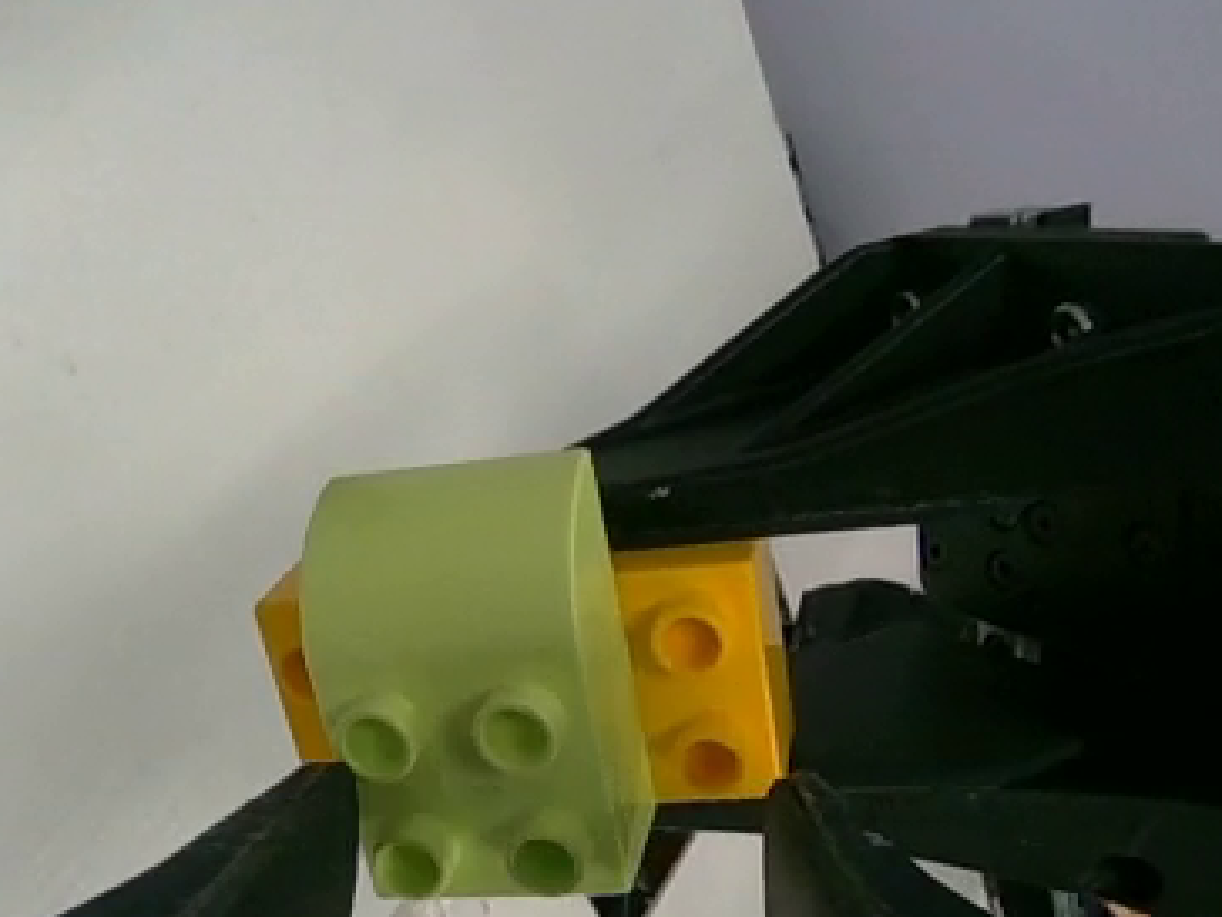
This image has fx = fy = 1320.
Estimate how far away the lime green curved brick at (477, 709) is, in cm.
15.0
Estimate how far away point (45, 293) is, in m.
0.350
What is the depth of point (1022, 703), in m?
0.180
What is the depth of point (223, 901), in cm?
10.0
